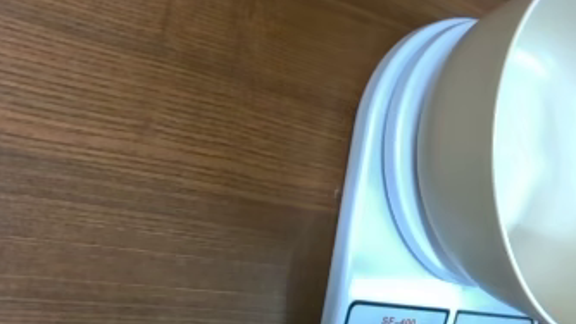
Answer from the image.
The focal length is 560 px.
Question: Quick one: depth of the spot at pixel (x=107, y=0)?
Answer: 0.237 m

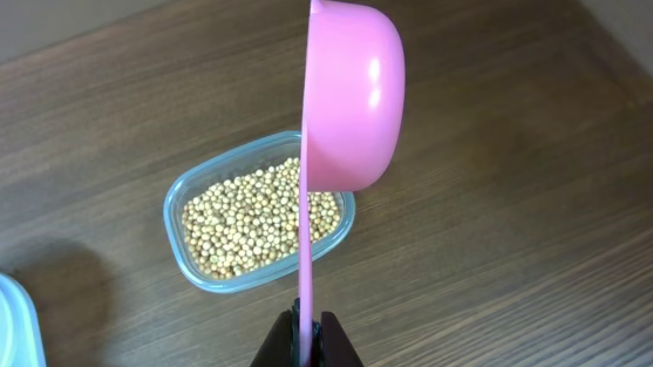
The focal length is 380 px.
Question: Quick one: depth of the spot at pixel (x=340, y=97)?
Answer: 0.109 m

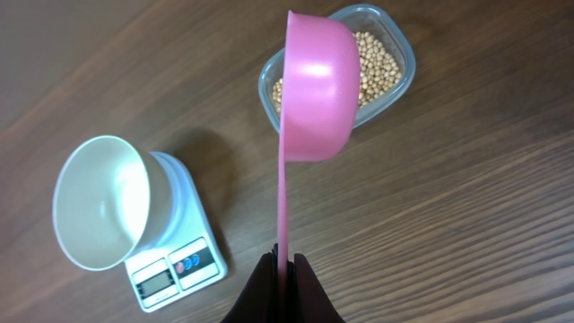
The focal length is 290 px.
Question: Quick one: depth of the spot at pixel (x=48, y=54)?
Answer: 0.526 m

